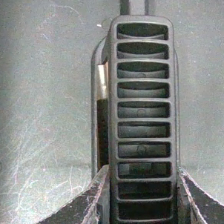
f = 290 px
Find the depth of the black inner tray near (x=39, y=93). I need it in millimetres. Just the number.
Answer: 175
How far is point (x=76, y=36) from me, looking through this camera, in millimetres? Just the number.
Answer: 178
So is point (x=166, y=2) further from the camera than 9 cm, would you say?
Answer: yes
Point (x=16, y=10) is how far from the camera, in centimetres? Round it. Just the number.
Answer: 18
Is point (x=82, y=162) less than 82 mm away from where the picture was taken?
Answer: no
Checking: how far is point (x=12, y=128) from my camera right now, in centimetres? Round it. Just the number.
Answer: 17
